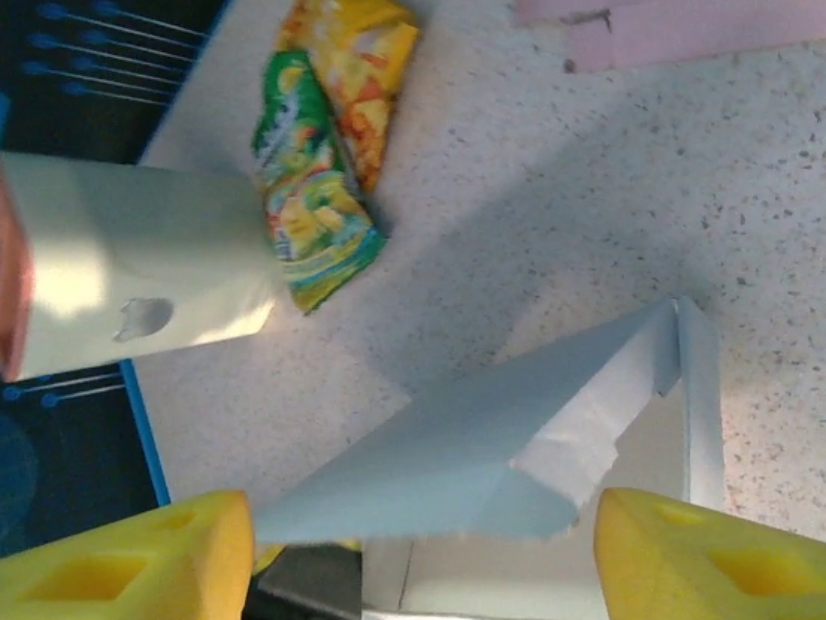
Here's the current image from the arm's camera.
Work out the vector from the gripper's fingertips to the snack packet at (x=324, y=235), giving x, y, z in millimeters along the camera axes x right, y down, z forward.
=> [-67, -83, 334]
